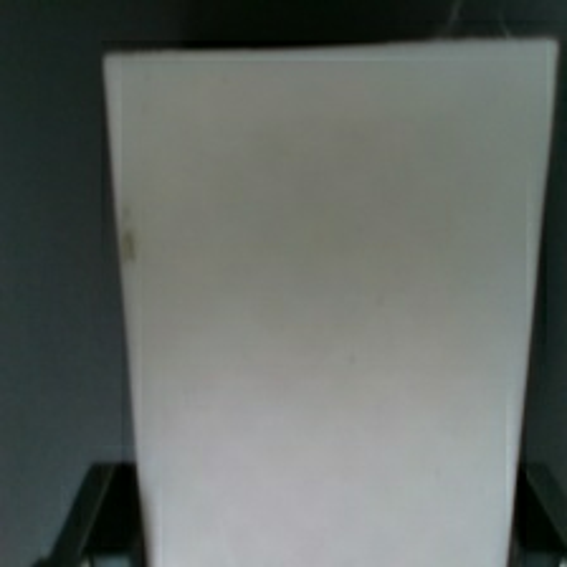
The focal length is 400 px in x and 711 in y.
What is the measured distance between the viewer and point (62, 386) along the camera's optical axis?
10.3 centimetres

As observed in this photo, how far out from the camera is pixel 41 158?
9.3cm

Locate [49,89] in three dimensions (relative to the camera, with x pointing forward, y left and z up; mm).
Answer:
(91, 54, 24)

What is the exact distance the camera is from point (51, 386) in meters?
0.10

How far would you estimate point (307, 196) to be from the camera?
6.1 centimetres

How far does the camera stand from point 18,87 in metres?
0.09

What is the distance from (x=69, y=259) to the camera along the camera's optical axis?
97 mm

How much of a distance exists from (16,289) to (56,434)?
2.3 cm

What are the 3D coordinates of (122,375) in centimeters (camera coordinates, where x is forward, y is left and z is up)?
(10.2, 4.2, -1.4)

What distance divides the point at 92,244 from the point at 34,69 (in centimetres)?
2.5

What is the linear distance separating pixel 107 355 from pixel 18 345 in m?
0.02

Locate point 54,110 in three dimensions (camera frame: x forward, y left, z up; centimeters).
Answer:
(9.1, 5.3, 2.2)

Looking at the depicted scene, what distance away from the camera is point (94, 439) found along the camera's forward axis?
10.5 centimetres

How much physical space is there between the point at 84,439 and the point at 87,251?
0.096 feet

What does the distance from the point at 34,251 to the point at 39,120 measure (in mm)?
18

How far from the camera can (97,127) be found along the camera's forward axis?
9.1 cm

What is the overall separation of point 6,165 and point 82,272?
0.86 inches

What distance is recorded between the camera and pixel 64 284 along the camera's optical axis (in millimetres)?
98
